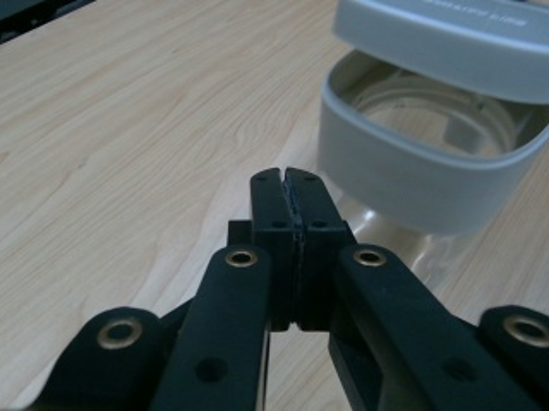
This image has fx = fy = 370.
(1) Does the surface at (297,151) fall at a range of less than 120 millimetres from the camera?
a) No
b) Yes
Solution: a
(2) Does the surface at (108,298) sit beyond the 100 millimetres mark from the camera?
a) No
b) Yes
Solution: b
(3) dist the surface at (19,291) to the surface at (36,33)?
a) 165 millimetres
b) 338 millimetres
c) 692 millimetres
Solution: b
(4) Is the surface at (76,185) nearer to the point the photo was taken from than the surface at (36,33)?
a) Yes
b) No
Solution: a
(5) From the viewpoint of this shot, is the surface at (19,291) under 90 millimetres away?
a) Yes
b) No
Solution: b
